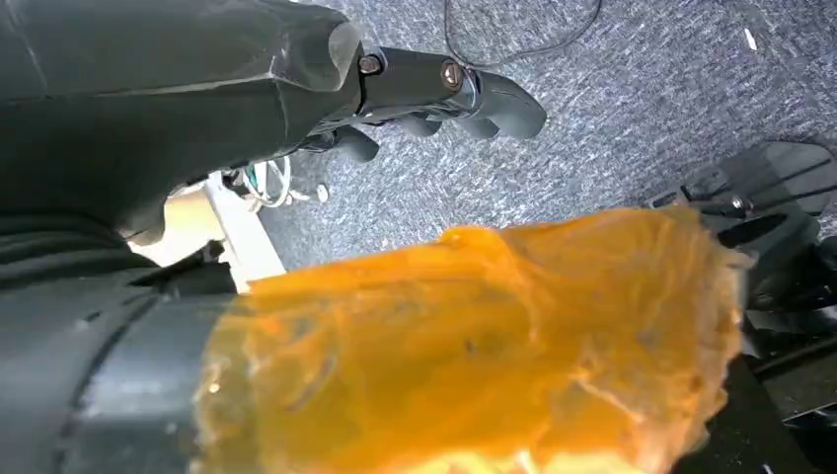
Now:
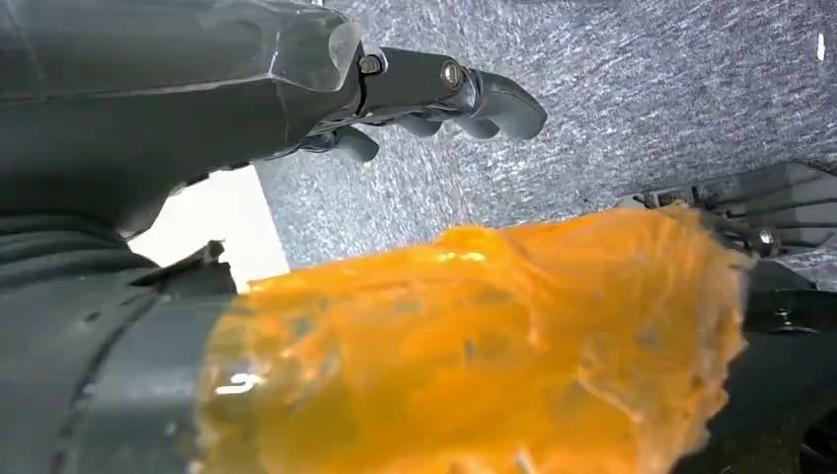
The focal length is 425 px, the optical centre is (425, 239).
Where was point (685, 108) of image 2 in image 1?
[652, 119]
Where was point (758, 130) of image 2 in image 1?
[724, 122]
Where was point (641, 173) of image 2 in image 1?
[632, 187]
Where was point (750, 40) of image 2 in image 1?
[688, 49]
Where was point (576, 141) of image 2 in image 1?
[566, 173]
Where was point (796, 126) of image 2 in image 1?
[757, 110]
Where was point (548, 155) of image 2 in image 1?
[544, 192]
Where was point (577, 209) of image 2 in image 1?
hidden
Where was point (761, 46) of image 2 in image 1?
[700, 52]
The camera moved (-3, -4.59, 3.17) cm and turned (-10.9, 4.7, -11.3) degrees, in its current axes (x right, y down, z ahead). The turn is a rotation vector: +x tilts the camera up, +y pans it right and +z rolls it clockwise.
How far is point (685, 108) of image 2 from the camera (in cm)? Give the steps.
Same point in image 1: (652, 119)
Lens distortion: small
Without the rotation = (652, 119) rotated by (10.9, -4.7, 11.3) degrees = (649, 80)
Parallax in x = 649 - 685 = -36 px
Pixels from centre = 649 - 425 = 224 px
Depth = (focal length · move right - pixels from centre · move ahead) / parallax = (425 · (-3) - 224 · 3.17) / (-36) = (-1275 - 710.08) / (-36) = -1985.08 / (-36) = 55.1 cm
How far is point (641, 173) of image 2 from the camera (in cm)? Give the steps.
Same point in image 1: (632, 187)
Lens distortion: small
Without the rotation = (632, 187) rotated by (10.9, -4.7, 11.3) degrees = (610, 145)
Parallax in x = 610 - 641 = -31 px
Pixels from centre = 610 - 425 = 185 px
Depth = (focal length · move right - pixels from centre · move ahead) / parallax = (425 · (-3) - 185 · 3.17) / (-31) = (-1275 - 586.45) / (-31) = -1861.45 / (-31) = 60.0 cm
